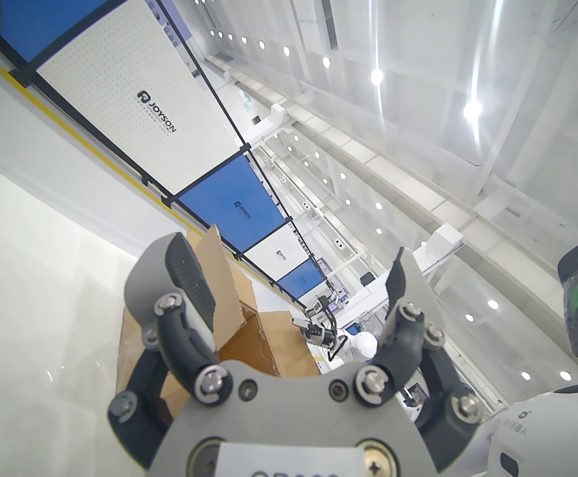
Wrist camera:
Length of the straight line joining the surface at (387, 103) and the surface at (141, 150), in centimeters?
About 572.2 centimeters.
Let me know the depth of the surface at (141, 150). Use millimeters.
Roughly 2039 millimeters from the viewpoint.
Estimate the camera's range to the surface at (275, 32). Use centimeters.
Close to 668.0 centimeters.
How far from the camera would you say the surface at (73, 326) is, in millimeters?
The surface at (73, 326) sits about 330 millimeters away.
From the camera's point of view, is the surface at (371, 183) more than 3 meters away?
Yes.
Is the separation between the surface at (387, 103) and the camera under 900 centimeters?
Yes.
